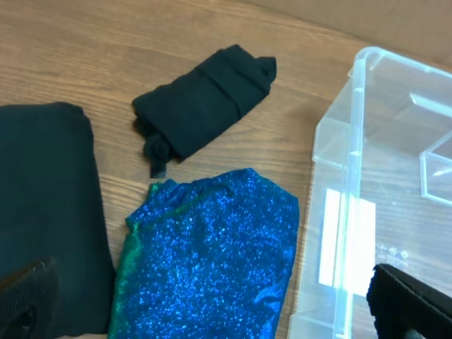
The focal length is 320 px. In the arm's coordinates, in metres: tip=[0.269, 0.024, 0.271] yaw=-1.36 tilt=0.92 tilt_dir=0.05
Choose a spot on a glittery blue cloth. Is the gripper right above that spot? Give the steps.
Glittery blue cloth: pixel (204, 272)
Spot straight below the gripper: (163, 301)
Offset right in the picture ≈ 0.035 m
Offset up in the picture ≈ 0.025 m
Picture right, in the arm's axes = (cos(yaw), sin(yaw)) = (cos(-1.36), sin(-1.36)) = (0.209, -0.978)
Picture up, in the arm's axes = (-sin(yaw), cos(yaw)) = (0.978, 0.209)
Move = offset right × picture right + offset up × picture up = 0.035 × (0.209, -0.978) + 0.025 × (0.978, 0.209) = (0.032, -0.029) m
New position = tip + move = (0.269, 0.024) + (0.032, -0.029) = (0.301, -0.005) m
Length of the move = √(0.032² + (-0.029)²) = 0.043 m
Lined up (within 0.02 m)? 0.043 ≥ 0.02, so no
